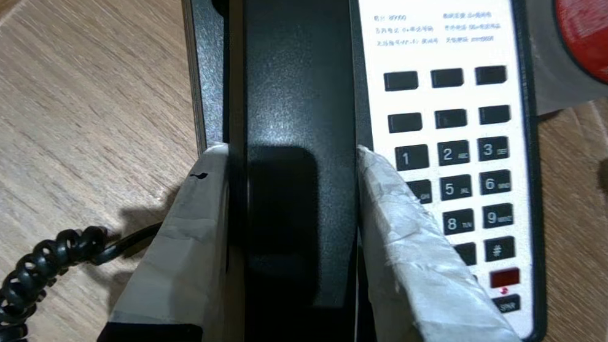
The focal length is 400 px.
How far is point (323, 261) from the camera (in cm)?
9.4
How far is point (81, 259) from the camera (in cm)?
17.7
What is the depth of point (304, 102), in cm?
10.1
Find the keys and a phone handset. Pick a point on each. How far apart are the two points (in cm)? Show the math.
Keys: at (450, 154), depth ≈ 17.5 cm
Phone handset: at (296, 75), depth ≈ 10.2 cm
Gap in the image plane ≈ 7.7 cm
Depth gap = 17.5 - 10.2 = 7.3 cm
Distance = √(gap in the image plane² + depth gap²) = √(7.7² + 7.3²) = 10.6 cm
